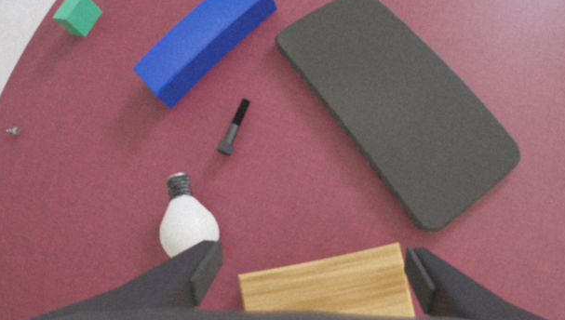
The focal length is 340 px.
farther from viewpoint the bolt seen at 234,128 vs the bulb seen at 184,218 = bolt
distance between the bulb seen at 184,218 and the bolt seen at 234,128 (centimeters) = 6.1
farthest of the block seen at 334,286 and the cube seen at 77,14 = cube
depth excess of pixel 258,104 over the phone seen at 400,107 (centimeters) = 3.0
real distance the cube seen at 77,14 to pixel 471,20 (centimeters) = 32.8
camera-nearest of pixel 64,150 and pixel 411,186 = pixel 411,186
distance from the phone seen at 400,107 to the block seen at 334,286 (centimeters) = 10.0
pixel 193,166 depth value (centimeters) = 20.1
